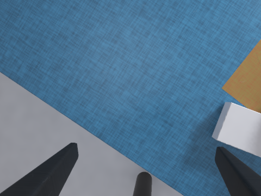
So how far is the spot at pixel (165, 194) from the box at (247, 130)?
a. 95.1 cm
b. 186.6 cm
a
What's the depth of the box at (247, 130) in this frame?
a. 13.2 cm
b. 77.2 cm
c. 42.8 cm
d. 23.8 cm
d
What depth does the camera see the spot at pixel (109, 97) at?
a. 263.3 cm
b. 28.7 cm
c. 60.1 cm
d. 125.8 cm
b
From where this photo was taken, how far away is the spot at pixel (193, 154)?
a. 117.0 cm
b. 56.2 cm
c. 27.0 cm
c
